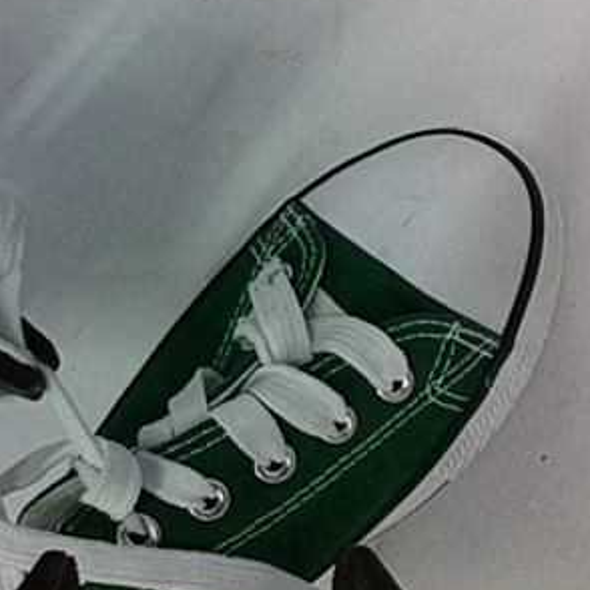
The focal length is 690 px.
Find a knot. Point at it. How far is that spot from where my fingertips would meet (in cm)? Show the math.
Where the fingertips would meet: at (223, 573), depth: about 9.4 cm
Knot: at (113, 486), depth: about 14.0 cm
Ahead = object depth - fingertip depth = 14.0 - 9.4 = 4.6 cm
Right of the fingertips: about -2.2 cm
Down from the fingertips: about 0.4 cm
Straight-line distance = sqrt(ahead^2 + right^2 + down^2) = sqrt(4.6^2 + (-2.2)^2 + 0.4^2) = 5.1 cm
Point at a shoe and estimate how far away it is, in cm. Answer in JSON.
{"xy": [358, 352], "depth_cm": 15.5}
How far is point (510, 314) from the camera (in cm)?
16.4
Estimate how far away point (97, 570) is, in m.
0.13
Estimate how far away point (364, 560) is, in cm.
8.6
